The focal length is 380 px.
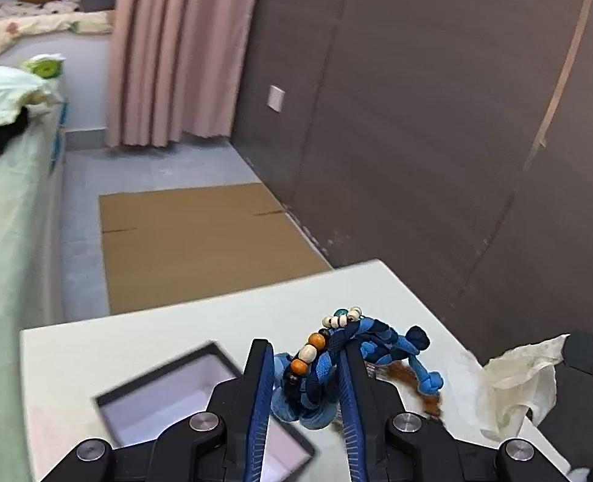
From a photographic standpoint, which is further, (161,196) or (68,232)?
(161,196)

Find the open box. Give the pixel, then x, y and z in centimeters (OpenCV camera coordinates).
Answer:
[178,397], at (-8.5, 11.2, 24.5)

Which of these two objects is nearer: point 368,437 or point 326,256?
point 368,437

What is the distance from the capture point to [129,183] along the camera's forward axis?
1385 millimetres

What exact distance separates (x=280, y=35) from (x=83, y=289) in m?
1.158

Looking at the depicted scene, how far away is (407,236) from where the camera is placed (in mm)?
915

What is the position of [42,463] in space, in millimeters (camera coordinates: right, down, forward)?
(-190, 162, 195)

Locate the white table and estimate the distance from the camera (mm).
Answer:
(154,348), 317 mm

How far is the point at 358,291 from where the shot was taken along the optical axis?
441 mm

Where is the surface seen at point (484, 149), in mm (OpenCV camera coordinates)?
(385, -191, 688)

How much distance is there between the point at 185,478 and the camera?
60 mm

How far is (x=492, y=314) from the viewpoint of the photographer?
71.1cm

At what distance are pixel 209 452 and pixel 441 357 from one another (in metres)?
0.361

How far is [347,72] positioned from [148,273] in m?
0.824

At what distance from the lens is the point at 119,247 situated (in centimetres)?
107.6

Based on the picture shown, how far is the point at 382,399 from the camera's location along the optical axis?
0.283ft

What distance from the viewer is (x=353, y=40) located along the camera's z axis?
3.236 feet

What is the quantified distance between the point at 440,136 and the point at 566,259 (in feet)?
1.282

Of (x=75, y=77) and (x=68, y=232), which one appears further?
(x=75, y=77)

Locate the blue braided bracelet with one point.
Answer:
(330, 361)
